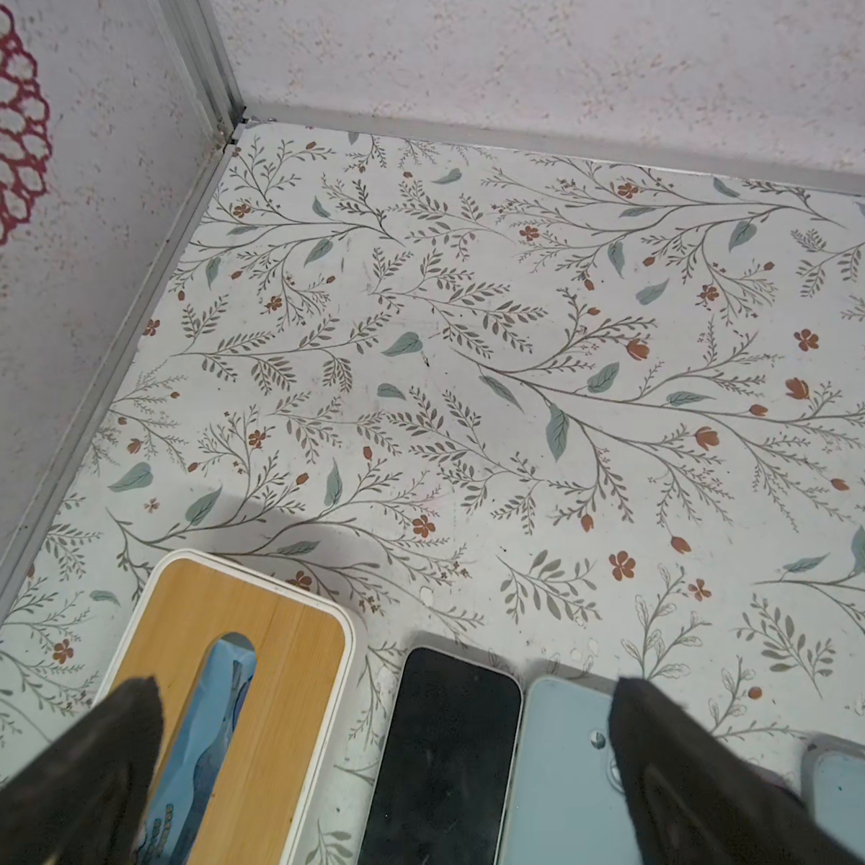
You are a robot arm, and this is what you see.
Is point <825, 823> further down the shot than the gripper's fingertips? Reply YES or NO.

YES

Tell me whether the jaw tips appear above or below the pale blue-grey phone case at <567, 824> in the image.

above

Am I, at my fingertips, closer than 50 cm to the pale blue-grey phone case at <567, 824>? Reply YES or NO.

YES

